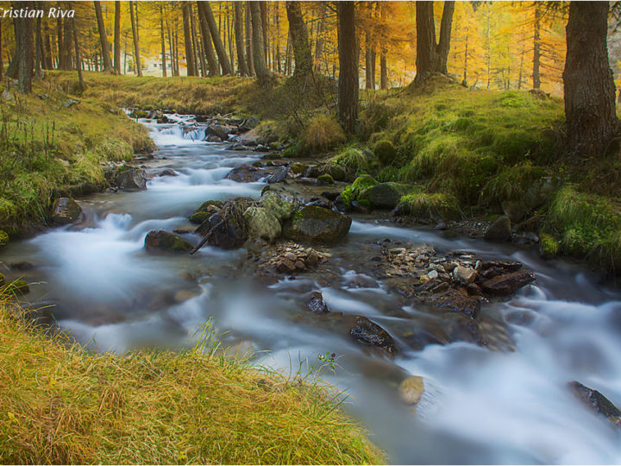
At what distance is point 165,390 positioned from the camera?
2.44 meters

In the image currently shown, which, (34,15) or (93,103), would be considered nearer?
(34,15)

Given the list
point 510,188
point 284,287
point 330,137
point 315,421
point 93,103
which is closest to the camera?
point 315,421

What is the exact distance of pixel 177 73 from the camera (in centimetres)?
4241

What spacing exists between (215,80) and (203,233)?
22.0m

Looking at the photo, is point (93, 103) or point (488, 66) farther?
point (488, 66)

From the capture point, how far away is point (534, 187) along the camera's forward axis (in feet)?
22.2

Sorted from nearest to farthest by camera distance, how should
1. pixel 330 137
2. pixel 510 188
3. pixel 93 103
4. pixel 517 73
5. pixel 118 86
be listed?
1. pixel 510 188
2. pixel 330 137
3. pixel 93 103
4. pixel 118 86
5. pixel 517 73

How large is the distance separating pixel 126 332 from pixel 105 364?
6.17 feet

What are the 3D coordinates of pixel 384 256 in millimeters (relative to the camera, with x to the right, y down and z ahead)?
(1191, 383, 6293)

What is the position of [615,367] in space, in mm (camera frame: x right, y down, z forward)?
(3264, 1436, 4172)

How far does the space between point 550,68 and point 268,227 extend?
26249 mm

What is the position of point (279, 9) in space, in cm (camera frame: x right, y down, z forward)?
(-231, -1641, 2858)

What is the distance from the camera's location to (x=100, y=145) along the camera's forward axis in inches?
448

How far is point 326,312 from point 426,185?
4733 millimetres

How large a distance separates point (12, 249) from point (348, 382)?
5869mm

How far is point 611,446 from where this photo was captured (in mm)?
3156

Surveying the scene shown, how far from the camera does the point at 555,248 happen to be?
5996mm

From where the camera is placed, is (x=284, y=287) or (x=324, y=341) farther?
(x=284, y=287)

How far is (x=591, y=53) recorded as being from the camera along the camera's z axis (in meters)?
6.30

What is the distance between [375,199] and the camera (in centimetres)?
847

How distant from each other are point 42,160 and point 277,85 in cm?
1424

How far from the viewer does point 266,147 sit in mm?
15039
